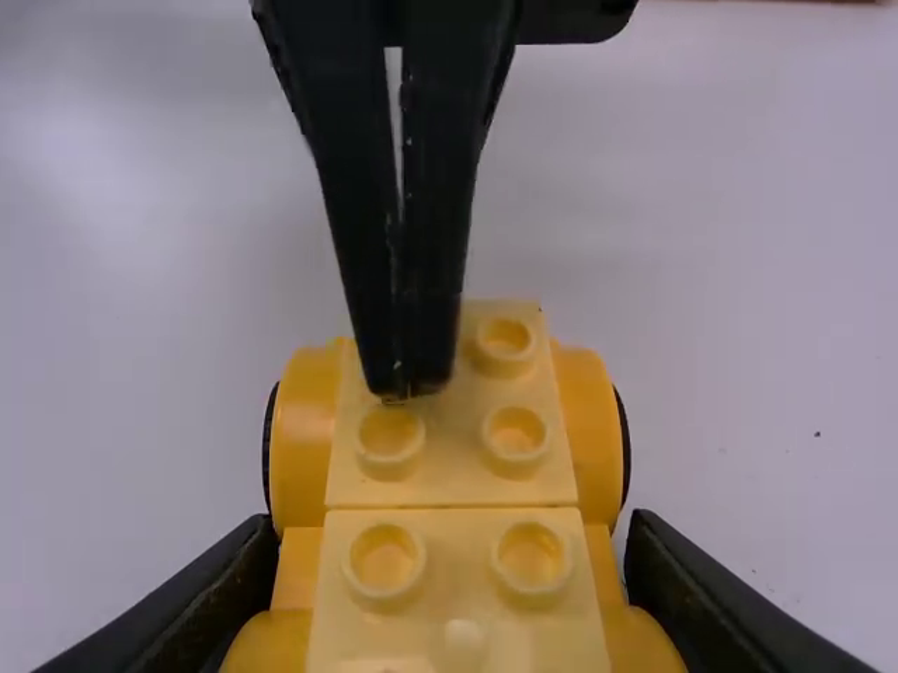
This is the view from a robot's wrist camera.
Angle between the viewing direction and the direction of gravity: 43 deg
